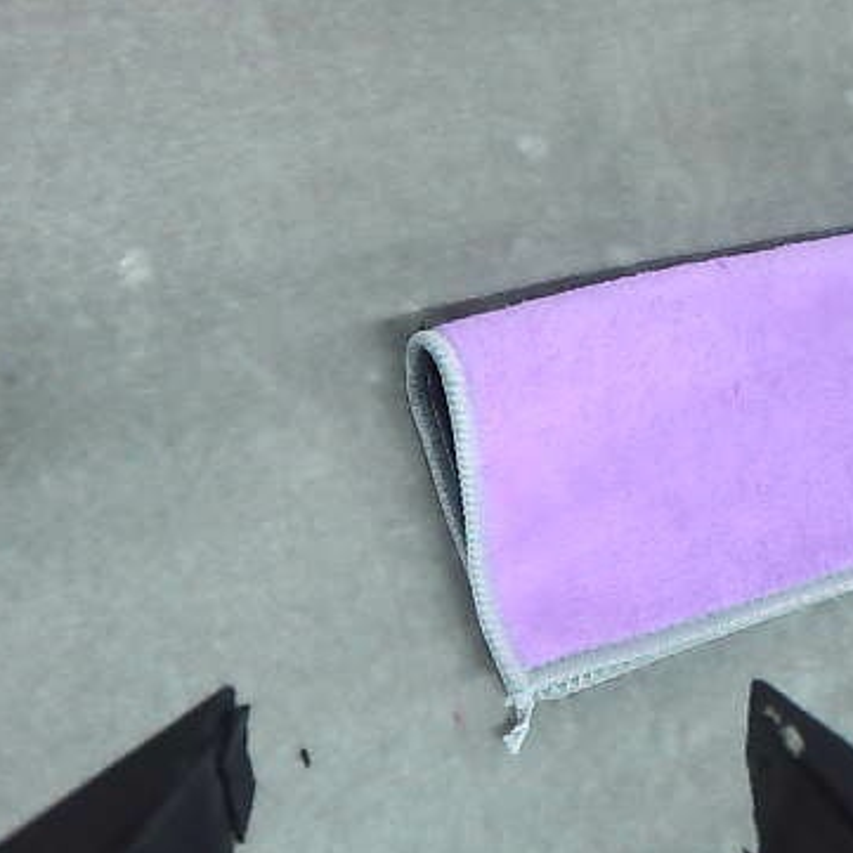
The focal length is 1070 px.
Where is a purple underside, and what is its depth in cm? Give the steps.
Position in the image: (710, 435)
Endpoints: (748, 255), (831, 575)
Size in the image = √((831 − 748)² + (575 − 255)²) = 331 px
Actual size ≈ 10.5 cm
Depth = focal length × actual size ÷ size in the image = 1070 × 10.5 ÷ 331 = 33.9 cm
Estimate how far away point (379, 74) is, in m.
0.324
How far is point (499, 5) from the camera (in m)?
0.341
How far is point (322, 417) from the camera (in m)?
0.304
